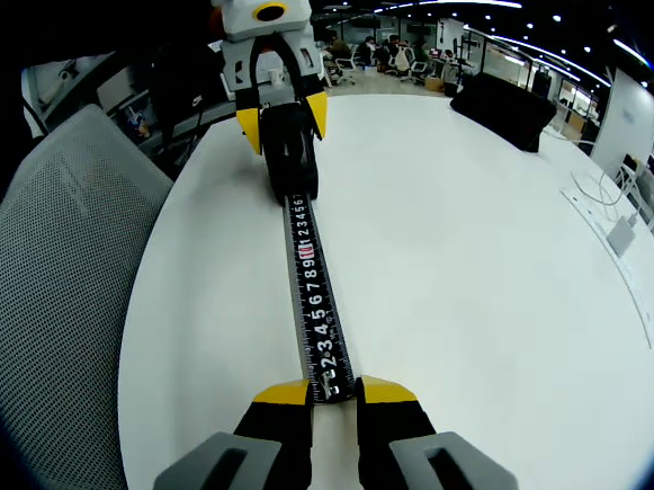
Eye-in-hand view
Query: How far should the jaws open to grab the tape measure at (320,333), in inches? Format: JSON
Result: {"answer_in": 1.0}
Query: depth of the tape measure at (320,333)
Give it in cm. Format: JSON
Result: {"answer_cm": 13.5}
